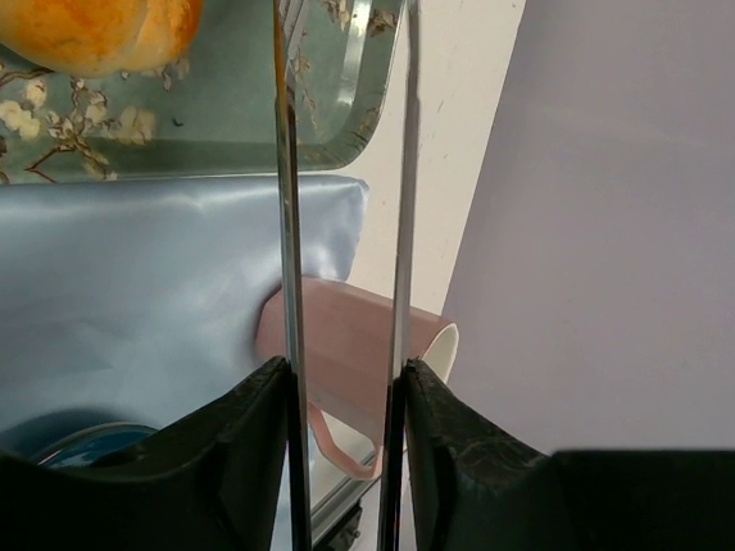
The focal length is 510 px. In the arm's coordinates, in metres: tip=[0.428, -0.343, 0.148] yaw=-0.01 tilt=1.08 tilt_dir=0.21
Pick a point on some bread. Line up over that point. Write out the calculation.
Bread: pixel (87, 39)
Where the gripper would land: (82, 260)
Error right in the image ≈ 0.006 m
Error up in the image ≈ 0.080 m
Image right, in the arm's axes = (cos(yaw), sin(yaw)) = (cos(-0.01), sin(-0.01)) = (1.000, -0.010)
Image up, in the arm's axes = (-sin(yaw), cos(yaw)) = (0.010, 1.000)
Move = error right × image right + error up × image up = 0.006 × (1.000, -0.010) + 0.080 × (0.010, 1.000) = (0.007, 0.080) m
New position = tip + move = (0.428, -0.343) + (0.007, 0.080) = (0.435, -0.263) m
Length of the move = √(0.007² + 0.080²) = 0.080 m
Lined up before the move (within 0.02 m)? 0.080 ≥ 0.02, so no
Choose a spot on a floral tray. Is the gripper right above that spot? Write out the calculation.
Floral tray: pixel (190, 118)
Where the gripper would land: (82, 260)
Error right in the image ≈ 0.067 m
Error up in the image ≈ 0.036 m
Image right, in the arm's axes = (cos(yaw), sin(yaw)) = (cos(-0.01), sin(-0.01)) = (1.000, -0.010)
Image up, in the arm's axes = (-sin(yaw), cos(yaw)) = (0.010, 1.000)
Move = error right × image right + error up × image up = 0.067 × (1.000, -0.010) + 0.036 × (0.010, 1.000) = (0.067, 0.035) m
New position = tip + move = (0.428, -0.343) + (0.067, 0.035) = (0.495, -0.308) m
Length of the move = √(0.067² + 0.035²) = 0.076 m
Lined up (within 0.02 m)? 0.076 ≥ 0.02, so no
